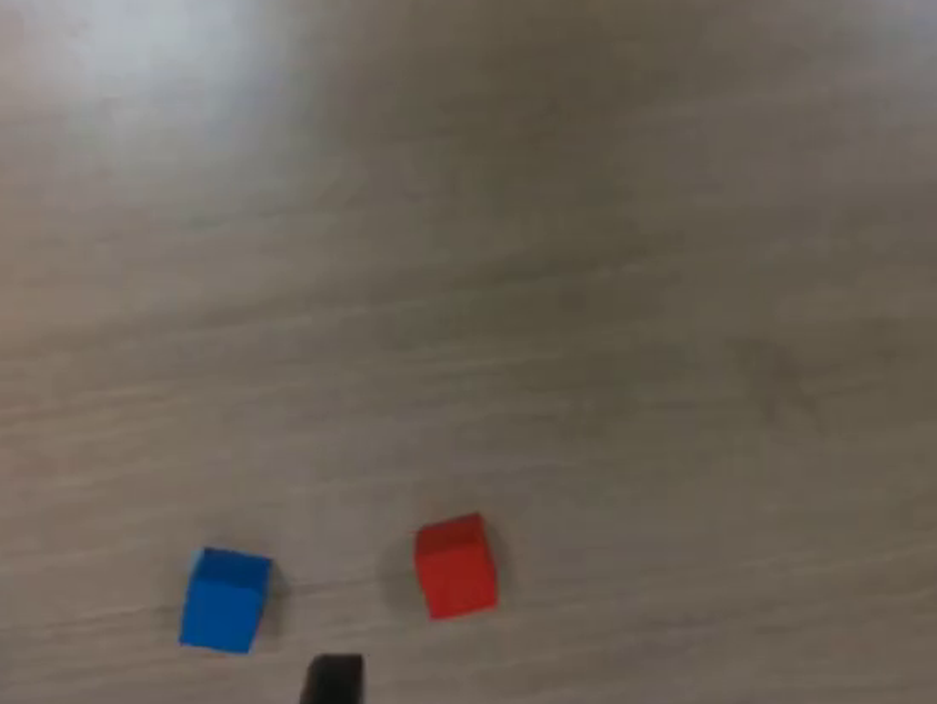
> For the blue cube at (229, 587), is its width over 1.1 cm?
Yes.
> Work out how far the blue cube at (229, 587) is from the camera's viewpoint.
37.2 cm.
